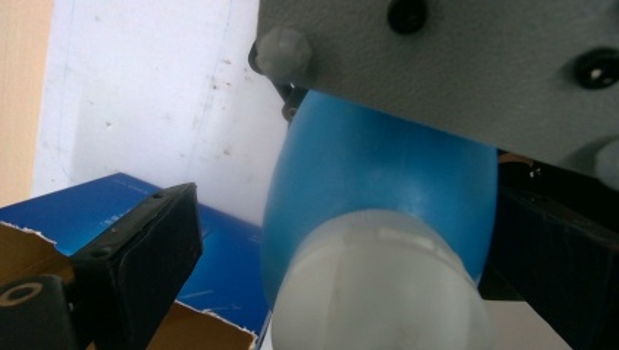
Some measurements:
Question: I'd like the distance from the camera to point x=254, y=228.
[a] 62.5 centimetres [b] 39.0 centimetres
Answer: b

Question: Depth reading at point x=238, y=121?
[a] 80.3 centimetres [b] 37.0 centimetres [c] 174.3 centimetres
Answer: b

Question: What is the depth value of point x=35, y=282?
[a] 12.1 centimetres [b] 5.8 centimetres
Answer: b

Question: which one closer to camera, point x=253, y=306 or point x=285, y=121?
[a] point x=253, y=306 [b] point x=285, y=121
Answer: a

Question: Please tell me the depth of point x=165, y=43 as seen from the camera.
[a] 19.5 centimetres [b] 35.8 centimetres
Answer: b

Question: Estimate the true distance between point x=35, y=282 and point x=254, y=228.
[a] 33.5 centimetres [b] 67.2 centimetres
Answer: a

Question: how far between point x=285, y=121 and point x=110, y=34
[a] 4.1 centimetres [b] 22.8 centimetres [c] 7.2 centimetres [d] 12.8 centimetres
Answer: b

